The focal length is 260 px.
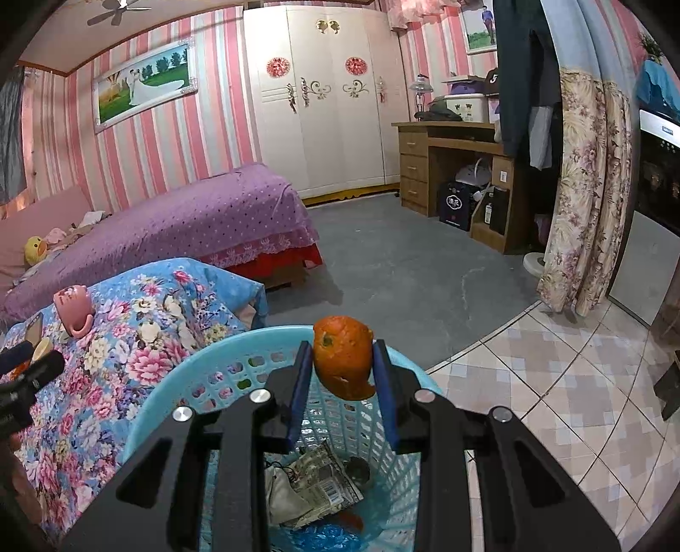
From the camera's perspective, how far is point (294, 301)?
1161 mm

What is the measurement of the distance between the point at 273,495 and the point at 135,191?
321.2 centimetres

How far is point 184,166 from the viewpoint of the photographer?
2.308 m

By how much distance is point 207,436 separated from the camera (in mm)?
61

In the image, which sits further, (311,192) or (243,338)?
(311,192)

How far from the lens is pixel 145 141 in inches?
77.48

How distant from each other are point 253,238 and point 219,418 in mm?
999

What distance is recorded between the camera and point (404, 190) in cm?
209.6

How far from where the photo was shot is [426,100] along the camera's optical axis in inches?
75.29

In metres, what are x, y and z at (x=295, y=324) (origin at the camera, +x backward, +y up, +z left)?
(-1.026, -0.182, 0.180)

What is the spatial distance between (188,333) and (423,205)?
1933mm

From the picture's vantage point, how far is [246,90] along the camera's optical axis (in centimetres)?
217.2

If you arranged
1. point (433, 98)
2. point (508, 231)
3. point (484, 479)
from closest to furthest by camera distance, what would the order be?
point (484, 479) < point (508, 231) < point (433, 98)

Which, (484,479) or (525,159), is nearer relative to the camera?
(484,479)

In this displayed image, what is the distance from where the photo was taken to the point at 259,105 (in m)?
1.843

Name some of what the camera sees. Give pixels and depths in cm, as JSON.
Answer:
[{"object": "crumpled printed wrapper", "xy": [323, 484], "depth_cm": 24.0}, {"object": "beige cloth pouch", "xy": [283, 493], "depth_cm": 23.8}, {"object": "blue basket", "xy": [170, 382], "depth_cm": 18.8}, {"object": "orange peel", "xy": [343, 357], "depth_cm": 11.0}]

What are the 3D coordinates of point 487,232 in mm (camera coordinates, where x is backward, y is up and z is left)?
(-1399, 280, -891)
